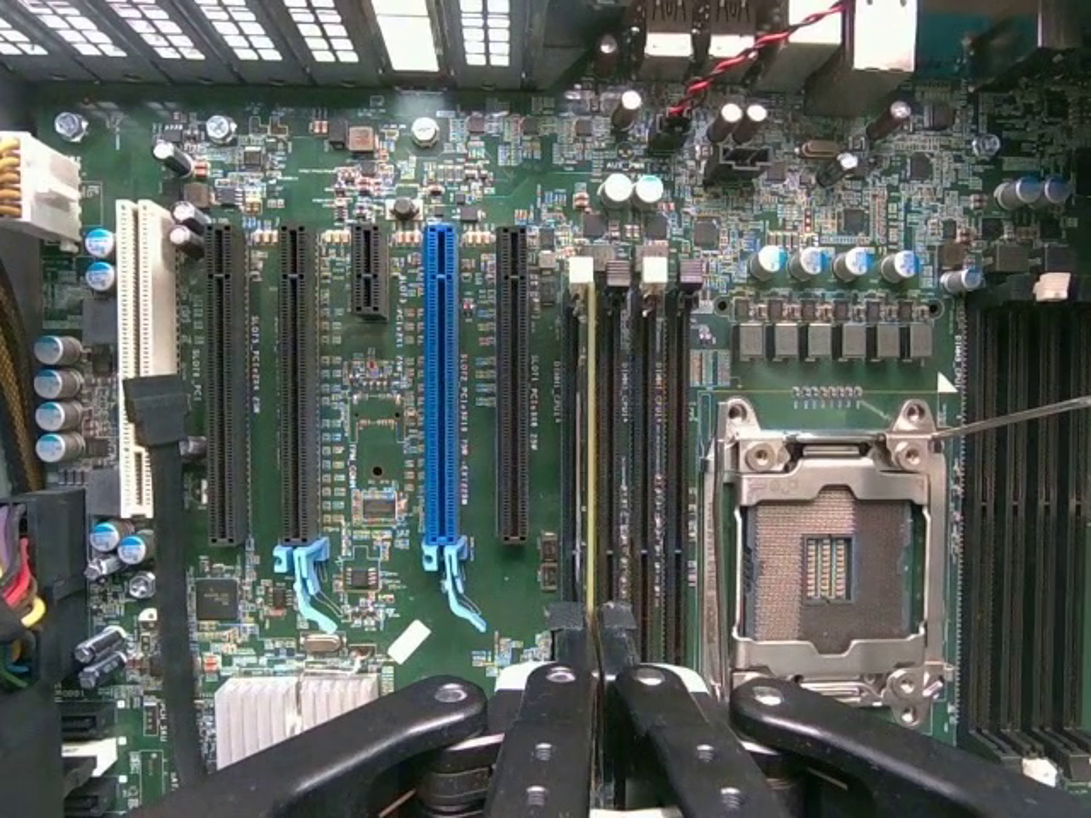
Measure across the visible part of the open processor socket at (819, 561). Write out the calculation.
True span ~ 7.5 cm
Edge pixels: (706, 561), (945, 563)
Apparent span = sqrt((945 - 706)**2 + (563 - 561)**2) = 239 px
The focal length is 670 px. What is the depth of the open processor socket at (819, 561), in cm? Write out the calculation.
Distance from the camera = focal length * true span / apparent span = 670 * 7.5 / 239 = 21.0 cm
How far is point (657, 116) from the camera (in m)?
0.198
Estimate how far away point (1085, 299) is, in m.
0.191
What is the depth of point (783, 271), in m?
0.202
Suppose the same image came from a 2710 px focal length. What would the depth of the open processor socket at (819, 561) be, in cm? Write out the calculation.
Distance from the camera = focal length * true span / apparent span = 2710 * 7.5 / 239 = 85.0 cm
